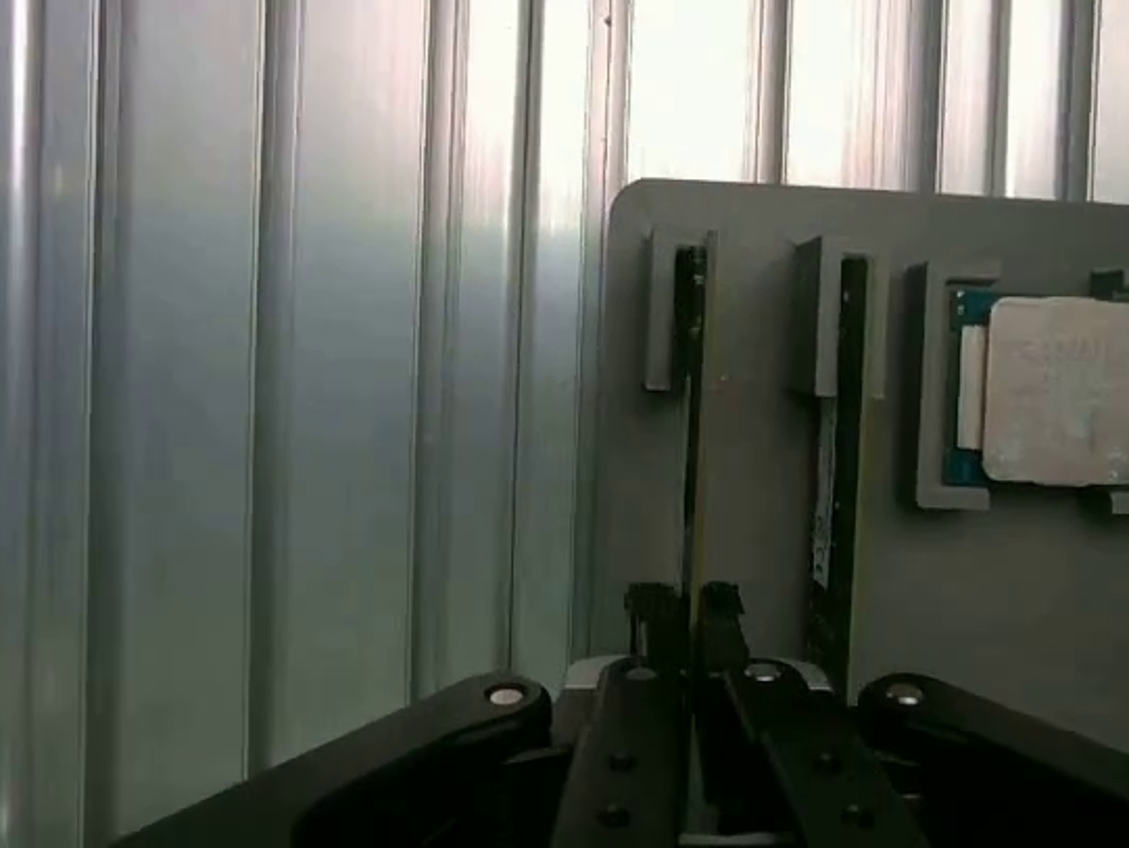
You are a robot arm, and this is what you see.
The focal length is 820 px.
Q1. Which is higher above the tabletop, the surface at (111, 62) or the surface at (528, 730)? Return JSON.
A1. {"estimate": "surface at (528, 730)"}

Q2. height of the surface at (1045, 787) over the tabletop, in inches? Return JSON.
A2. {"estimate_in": 4.7}

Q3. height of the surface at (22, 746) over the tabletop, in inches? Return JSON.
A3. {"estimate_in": 0.0}

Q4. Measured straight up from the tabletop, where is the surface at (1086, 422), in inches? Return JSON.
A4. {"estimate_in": 0.8}

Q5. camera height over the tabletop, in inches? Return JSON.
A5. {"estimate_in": 7.9}

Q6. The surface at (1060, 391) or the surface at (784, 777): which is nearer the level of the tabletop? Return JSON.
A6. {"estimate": "surface at (1060, 391)"}

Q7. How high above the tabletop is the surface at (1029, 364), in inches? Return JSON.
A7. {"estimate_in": 0.8}

